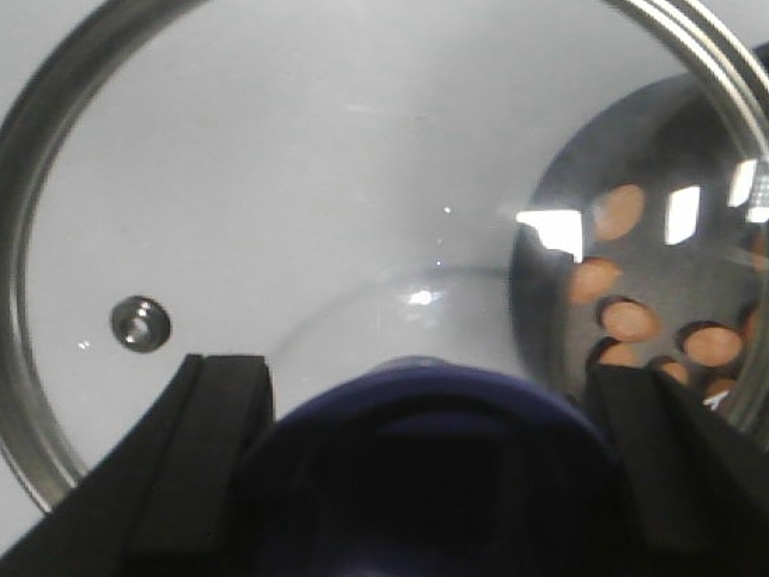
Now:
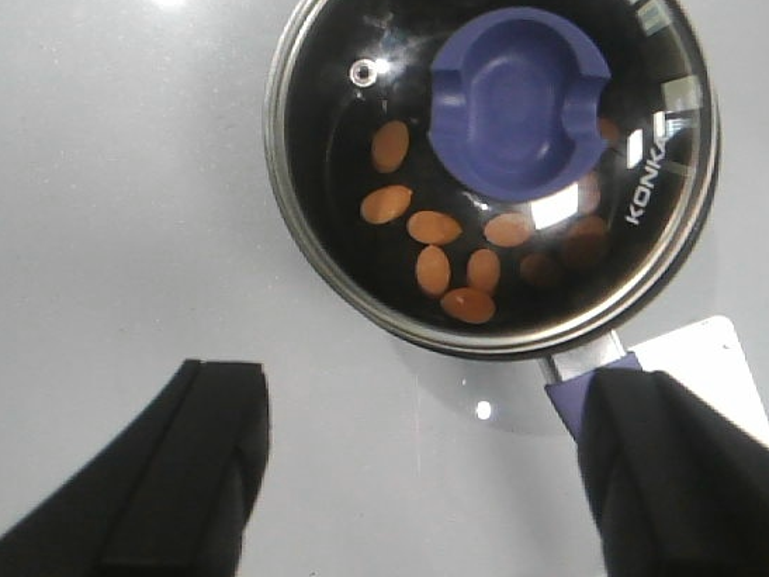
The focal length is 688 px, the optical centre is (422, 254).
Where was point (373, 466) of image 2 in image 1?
hidden
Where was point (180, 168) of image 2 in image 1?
[356, 178]
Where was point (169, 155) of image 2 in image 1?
[347, 158]
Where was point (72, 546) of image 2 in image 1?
on the gripper
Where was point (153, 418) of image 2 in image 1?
on the gripper
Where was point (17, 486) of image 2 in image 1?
hidden
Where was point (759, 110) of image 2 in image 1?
out of view
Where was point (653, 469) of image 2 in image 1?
on the gripper
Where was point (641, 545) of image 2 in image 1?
on the gripper
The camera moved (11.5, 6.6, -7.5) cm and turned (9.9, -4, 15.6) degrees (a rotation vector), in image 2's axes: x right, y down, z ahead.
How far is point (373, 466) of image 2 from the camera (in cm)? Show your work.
Match in image 1: hidden, so can't triangulate
Depth by eye ≈ 34.6 cm
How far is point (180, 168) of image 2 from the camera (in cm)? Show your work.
Match in image 1: (356, 178)
Lens distortion: small
Corrected for the turn = (356, 178) rotated by (-9.9, 4, -15.6) degrees = (402, 310)
Disparity in x = 402 - 180 = 222 px
Pixels from centre = 402 - 422 = -20 px
Depth = (focal length · move right - pixels from centre · move ahead) / disparity = (688 · 11.5 - (-20) · (-7.5)) / 222 = (7912 - 150) / 222 = 7762 / 222 = 35.0 cm
